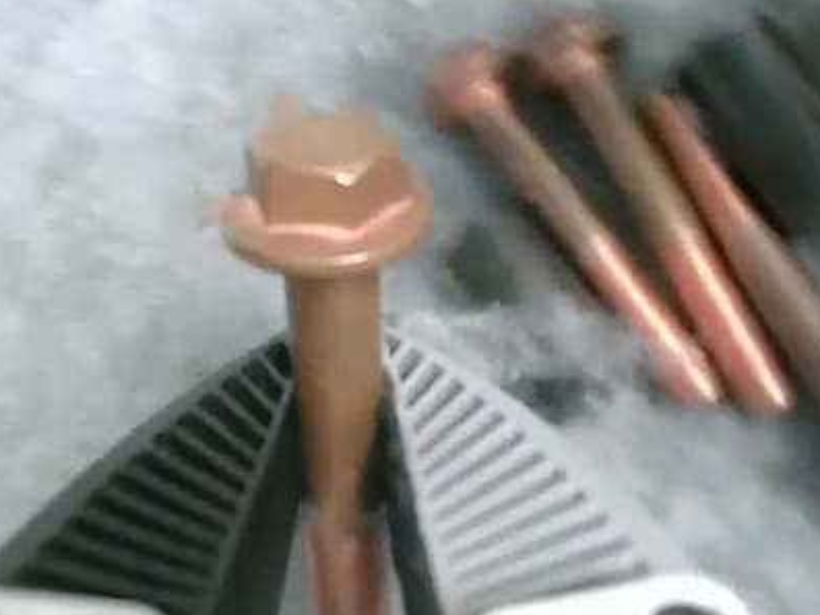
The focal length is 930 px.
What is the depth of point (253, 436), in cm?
10.4
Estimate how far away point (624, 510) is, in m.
0.089
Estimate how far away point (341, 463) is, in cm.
11.3
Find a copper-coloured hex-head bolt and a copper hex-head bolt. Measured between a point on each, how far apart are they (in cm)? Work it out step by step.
Copper-coloured hex-head bolt: pixel (465, 89), depth: about 16.7 cm
Copper hex-head bolt: pixel (333, 205), depth: about 9.6 cm
Gap across the image: about 2.9 cm
Depth gap = 16.7 - 9.6 = 7.1 cm
Total distance = sqrt(gap across the image^2 + depth gap^2) = sqrt(2.9^2 + 7.1^2) = 7.7 cm
